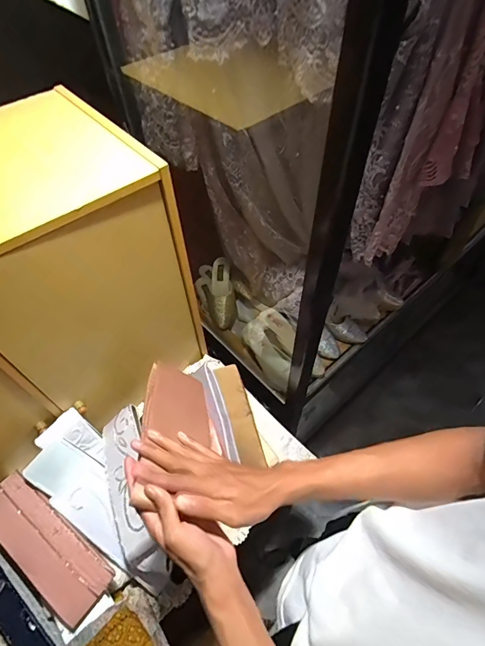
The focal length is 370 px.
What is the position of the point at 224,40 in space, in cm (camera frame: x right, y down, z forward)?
(-2.8, -43.8, 57.3)

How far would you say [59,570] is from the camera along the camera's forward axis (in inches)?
25.04

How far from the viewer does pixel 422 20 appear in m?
0.417

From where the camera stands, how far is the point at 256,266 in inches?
39.40

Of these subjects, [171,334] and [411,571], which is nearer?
[411,571]

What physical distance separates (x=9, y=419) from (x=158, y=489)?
504 millimetres

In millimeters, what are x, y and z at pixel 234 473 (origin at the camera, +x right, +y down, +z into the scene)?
(-9, 173, 425)

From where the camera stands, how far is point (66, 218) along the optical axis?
1.720ft

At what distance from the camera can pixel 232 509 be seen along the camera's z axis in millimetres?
388

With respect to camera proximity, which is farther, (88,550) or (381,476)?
(88,550)

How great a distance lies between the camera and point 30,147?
2.467 feet

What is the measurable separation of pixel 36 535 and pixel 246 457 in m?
0.424

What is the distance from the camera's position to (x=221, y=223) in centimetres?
92.7

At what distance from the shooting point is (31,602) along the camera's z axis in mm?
668

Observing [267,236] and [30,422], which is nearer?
[30,422]

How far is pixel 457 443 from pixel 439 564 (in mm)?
180

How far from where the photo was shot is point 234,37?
566 mm

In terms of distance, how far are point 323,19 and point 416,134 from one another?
0.665 feet

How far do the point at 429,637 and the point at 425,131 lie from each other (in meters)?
0.599

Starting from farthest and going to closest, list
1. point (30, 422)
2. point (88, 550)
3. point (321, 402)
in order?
point (321, 402) > point (30, 422) > point (88, 550)

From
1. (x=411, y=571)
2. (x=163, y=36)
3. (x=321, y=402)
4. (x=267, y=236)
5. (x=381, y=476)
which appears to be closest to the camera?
(x=411, y=571)

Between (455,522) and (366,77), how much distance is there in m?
0.394

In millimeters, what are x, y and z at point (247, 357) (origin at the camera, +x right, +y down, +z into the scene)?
(13, 96, 1043)
